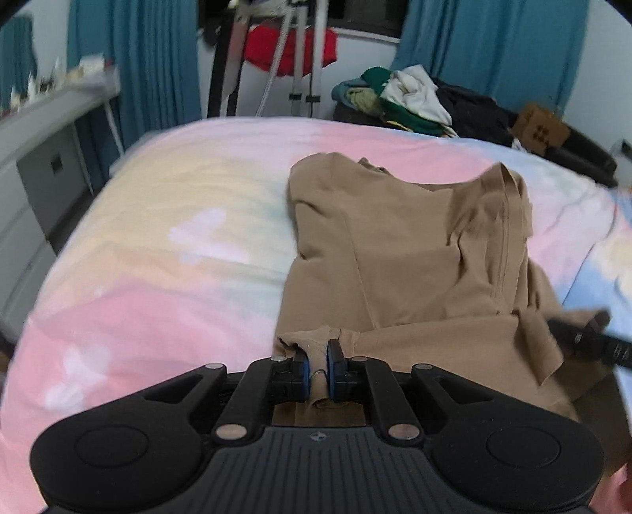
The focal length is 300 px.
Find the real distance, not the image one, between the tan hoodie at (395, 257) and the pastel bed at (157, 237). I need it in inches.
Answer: 8.2 inches
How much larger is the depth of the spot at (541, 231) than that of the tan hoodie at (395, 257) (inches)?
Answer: 5.5 inches
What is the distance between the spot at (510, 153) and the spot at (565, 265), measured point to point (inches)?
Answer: 14.3 inches
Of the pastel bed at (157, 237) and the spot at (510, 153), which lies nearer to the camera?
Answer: The pastel bed at (157, 237)
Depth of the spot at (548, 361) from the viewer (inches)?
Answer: 5.8 inches
